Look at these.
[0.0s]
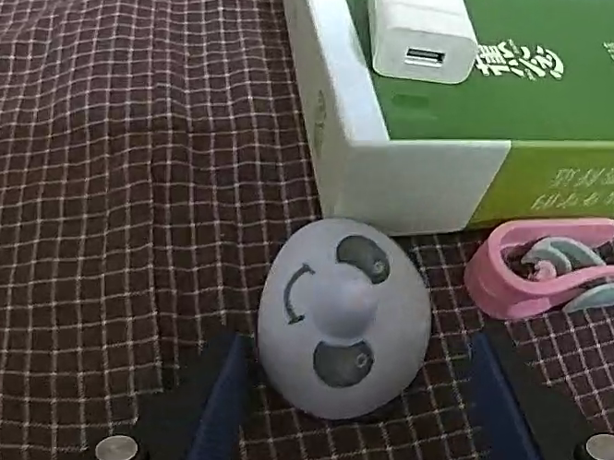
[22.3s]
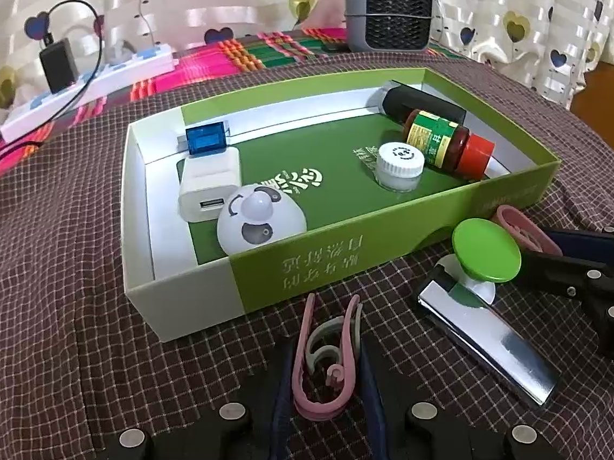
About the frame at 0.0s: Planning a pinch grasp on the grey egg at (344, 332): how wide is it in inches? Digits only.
1.5
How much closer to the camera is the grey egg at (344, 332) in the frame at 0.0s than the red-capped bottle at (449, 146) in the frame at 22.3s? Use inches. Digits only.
2.4
